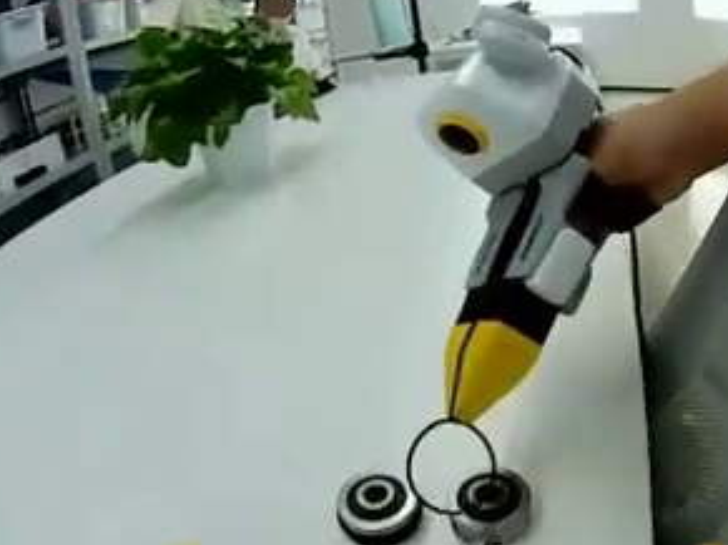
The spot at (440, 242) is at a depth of 546 mm.
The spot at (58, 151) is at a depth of 2350 mm.
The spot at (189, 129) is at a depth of 834 mm.
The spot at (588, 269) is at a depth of 240 mm.
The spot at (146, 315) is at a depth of 538 mm.
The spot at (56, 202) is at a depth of 2490 mm.
